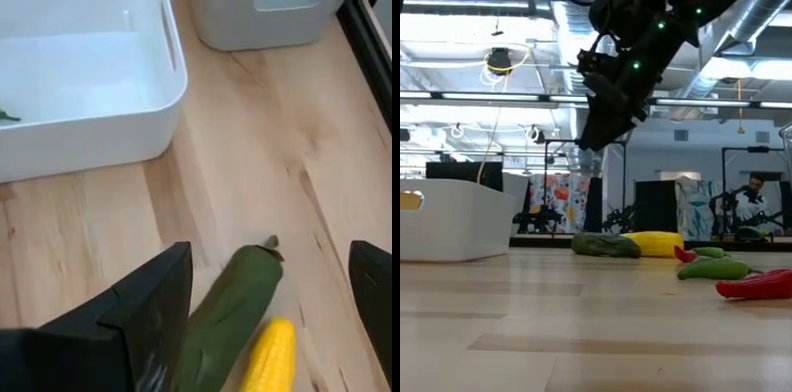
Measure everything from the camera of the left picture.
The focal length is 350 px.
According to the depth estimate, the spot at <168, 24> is 23.8 centimetres from the camera.
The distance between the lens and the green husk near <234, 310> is 22.5 centimetres.
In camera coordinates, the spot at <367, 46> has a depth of 32.8 centimetres.
